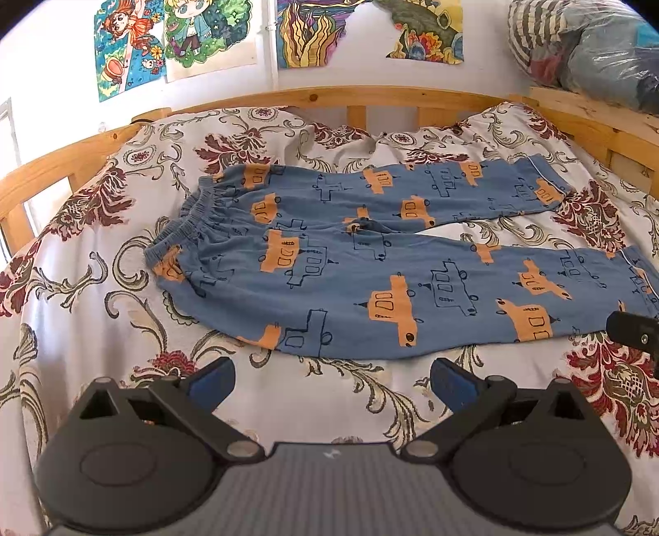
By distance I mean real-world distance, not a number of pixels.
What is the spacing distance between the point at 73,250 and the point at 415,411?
33.3 cm

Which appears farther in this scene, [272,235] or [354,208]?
[354,208]

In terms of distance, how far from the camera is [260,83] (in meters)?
0.668

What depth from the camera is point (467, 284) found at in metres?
0.303

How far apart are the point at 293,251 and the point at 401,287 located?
0.135m

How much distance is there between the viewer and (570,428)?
0.051 m

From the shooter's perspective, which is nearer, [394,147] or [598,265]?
[598,265]

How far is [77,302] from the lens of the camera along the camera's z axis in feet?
0.623

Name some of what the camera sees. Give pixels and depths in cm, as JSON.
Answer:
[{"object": "wooden bed rail", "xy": [313, 97], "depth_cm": 65.7}, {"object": "floral bedspread", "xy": [103, 256], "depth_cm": 24.1}]

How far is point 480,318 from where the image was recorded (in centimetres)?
24.7

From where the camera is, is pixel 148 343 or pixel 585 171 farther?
pixel 585 171

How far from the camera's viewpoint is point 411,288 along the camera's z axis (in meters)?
0.299

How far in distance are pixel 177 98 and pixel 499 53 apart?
951 mm

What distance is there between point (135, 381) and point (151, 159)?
1.271 feet

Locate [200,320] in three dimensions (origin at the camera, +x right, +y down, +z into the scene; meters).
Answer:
(-0.121, 0.032, 0.258)

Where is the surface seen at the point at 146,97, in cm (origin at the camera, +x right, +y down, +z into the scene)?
(-53.1, -53.1, 62.5)

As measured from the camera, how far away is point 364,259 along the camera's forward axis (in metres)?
0.350

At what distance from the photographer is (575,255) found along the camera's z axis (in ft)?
1.048
